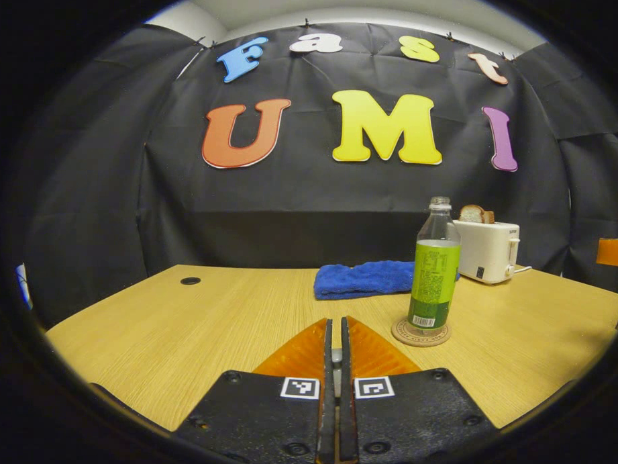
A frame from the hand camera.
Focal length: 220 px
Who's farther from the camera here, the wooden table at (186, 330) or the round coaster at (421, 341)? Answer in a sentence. Between the round coaster at (421, 341) and the wooden table at (186, 330), the one that lies farther from the camera is the wooden table.
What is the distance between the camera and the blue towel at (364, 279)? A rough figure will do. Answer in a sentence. The blue towel at (364, 279) is at a depth of 425 millimetres.
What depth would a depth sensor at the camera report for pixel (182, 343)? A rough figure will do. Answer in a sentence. From where the picture was taken, pixel (182, 343) is about 212 millimetres away.
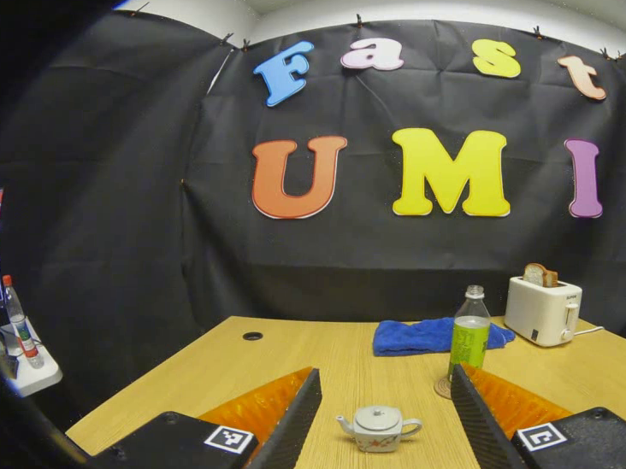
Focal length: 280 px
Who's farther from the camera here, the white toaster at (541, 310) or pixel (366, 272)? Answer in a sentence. Between pixel (366, 272) and the white toaster at (541, 310), the one that lies farther from the camera is pixel (366, 272).
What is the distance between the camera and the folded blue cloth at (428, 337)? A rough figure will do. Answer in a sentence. The folded blue cloth at (428, 337) is at a depth of 534 millimetres.
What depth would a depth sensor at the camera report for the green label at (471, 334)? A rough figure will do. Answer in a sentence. From where the picture was taken, the green label at (471, 334) is about 315 millimetres away.
